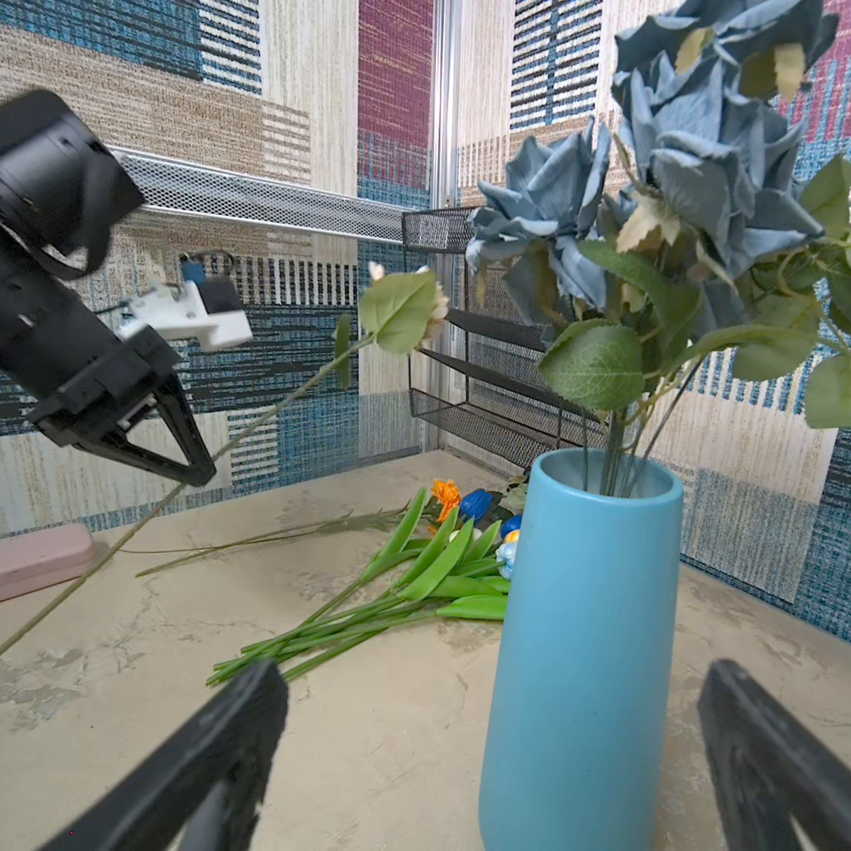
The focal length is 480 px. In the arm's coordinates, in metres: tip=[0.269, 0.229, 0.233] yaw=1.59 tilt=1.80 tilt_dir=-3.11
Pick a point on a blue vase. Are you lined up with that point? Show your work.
Blue vase: at (583, 671)
Where the gripper would land if lowered straight down: below the image
Error right in the image ≈ 0.047 m
Error up in the image ≈ 0.101 m
Image right, in the arm's axes = (cos(yaw), sin(yaw)) = (cos(1.59), sin(1.59)) = (-0.019, 1.000)
Image up, in the arm's axes = (-sin(yaw), cos(yaw)) = (-1.000, -0.019)
Move = error right × image right + error up × image up = 0.047 × (-0.019, 1.000) + 0.101 × (-1.000, -0.019) = (-0.102, 0.045) m
Goal = tip + move = (0.269, 0.229) + (-0.102, 0.045) = (0.167, 0.274) m
Length of the move = √((-0.102)² + 0.045²) = 0.111 m
Lined up (within 0.02 m)? 0.111 ≥ 0.02, so no
